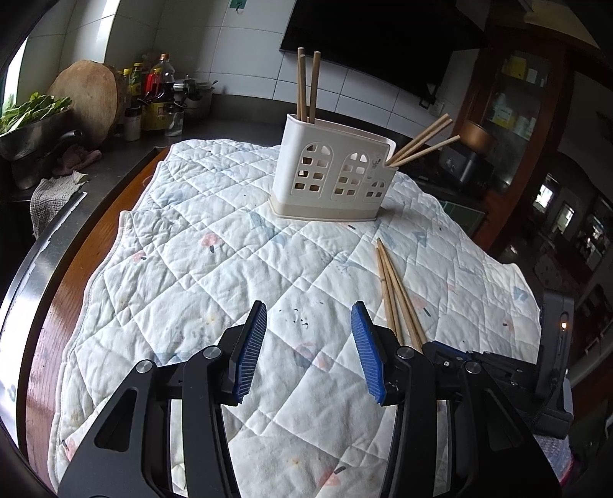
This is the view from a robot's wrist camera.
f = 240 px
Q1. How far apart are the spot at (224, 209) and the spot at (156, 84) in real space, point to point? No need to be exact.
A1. From the spot at (224, 209) to the spot at (156, 84) it is 62 cm.

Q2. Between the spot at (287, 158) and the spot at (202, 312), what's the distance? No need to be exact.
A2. The estimated distance from the spot at (202, 312) to the spot at (287, 158) is 22 cm.

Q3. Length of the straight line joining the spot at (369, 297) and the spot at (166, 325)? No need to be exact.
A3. The segment joining the spot at (369, 297) and the spot at (166, 325) has a length of 21 cm.

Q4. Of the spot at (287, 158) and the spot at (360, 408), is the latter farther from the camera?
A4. Nope

